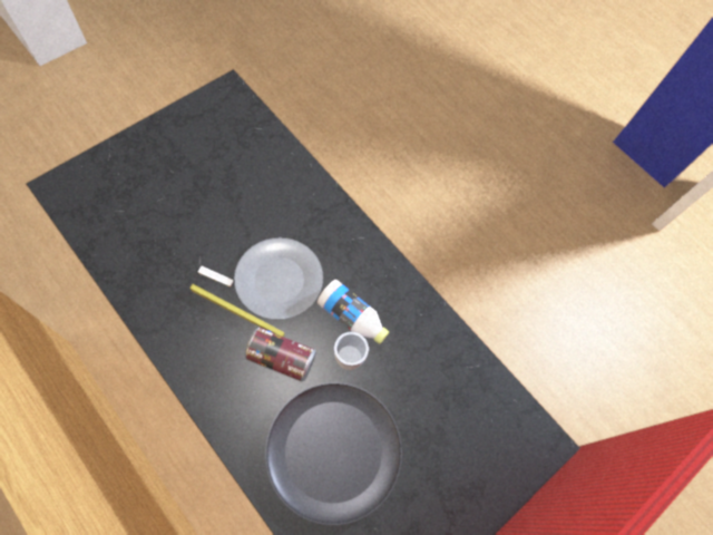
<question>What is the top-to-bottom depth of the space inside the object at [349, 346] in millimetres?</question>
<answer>63 mm</answer>
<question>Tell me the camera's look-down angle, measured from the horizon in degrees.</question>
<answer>66°</answer>
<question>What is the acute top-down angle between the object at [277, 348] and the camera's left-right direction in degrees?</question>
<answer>21°</answer>
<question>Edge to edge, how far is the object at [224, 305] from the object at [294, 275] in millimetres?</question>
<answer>8 mm</answer>
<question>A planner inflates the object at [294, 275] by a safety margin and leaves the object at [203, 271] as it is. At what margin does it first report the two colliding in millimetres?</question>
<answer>10 mm</answer>
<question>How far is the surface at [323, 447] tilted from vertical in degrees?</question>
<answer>90°</answer>
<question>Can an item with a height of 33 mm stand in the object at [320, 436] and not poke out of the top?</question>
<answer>no</answer>
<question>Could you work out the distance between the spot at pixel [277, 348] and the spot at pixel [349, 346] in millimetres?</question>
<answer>150 mm</answer>
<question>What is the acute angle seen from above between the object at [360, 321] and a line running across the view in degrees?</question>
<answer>40°</answer>
